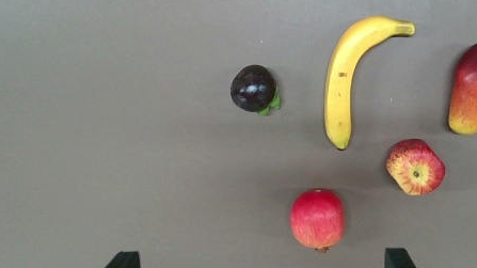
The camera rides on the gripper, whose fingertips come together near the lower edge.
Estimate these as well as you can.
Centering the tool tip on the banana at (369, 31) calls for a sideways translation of eleven centimetres right.
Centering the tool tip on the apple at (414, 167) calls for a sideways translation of sixteen centimetres right.
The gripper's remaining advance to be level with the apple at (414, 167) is thirty-five centimetres.
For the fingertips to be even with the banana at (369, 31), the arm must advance thirty-seven centimetres.
